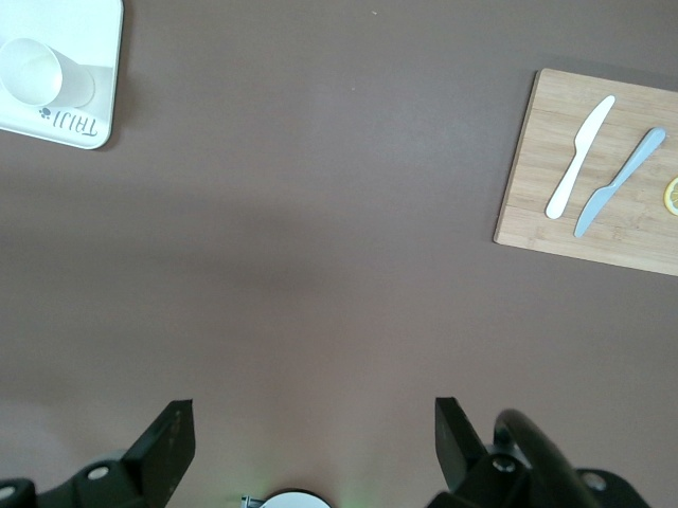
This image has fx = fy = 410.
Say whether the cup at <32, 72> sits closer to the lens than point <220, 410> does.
yep
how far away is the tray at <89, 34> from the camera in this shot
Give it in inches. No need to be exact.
22 inches
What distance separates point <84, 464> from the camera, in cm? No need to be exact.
70 centimetres
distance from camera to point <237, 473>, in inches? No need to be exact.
27 inches
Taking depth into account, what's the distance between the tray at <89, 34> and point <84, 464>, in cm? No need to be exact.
69 centimetres
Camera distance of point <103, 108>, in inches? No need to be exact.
22 inches
